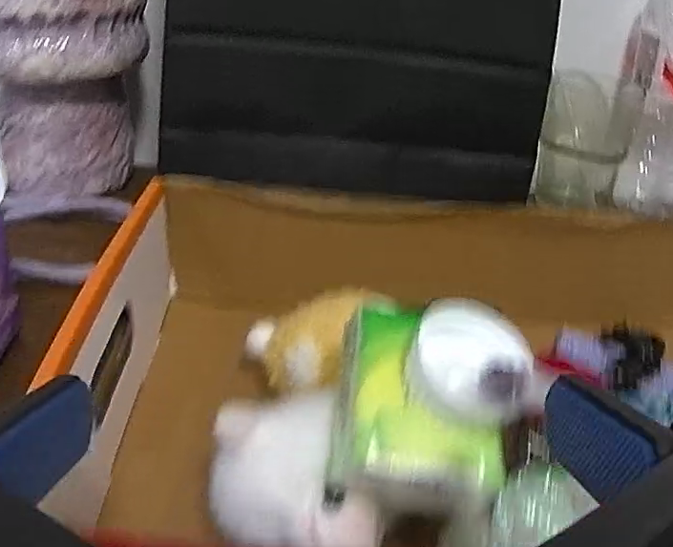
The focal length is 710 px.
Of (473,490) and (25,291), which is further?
(25,291)

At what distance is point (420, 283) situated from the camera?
38.4 centimetres

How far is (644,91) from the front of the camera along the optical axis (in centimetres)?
52.5

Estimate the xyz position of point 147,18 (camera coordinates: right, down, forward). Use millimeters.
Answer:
(-146, -194, 511)

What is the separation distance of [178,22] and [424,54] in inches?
6.31

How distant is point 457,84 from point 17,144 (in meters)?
0.313

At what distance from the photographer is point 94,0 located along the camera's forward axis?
424mm

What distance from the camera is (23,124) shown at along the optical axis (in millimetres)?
465

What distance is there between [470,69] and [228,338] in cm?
23.2

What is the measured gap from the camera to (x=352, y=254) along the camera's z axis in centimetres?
37.3

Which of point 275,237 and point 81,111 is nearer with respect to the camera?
point 275,237

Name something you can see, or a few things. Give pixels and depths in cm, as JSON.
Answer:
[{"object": "yellow plush", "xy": [304, 328], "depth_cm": 29.3}, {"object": "white plush", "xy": [266, 481], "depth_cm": 21.1}, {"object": "green carton", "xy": [401, 412], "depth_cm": 21.2}, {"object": "orange-edged cardboard box", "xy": [420, 232], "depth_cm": 36.8}, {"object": "white cup", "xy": [470, 359], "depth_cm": 21.4}]

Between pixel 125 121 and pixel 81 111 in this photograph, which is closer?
pixel 81 111

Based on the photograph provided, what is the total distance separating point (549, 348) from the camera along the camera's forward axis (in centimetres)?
37.7

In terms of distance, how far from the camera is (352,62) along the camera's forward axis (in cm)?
44.5

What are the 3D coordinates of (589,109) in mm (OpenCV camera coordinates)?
(210, -132, 553)

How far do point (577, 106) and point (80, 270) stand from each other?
0.402 meters

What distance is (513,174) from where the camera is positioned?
1.567 feet
